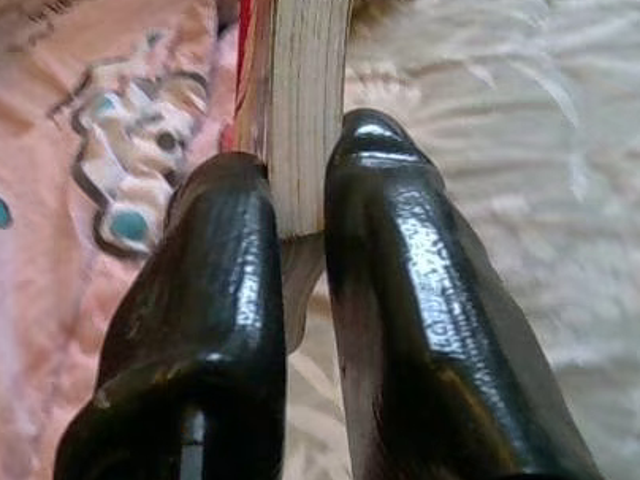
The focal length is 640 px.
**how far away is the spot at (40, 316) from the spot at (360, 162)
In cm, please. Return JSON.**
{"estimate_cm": 38.6}

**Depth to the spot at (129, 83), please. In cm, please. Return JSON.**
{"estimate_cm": 54.9}

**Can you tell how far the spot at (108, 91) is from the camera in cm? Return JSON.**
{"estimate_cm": 54.8}

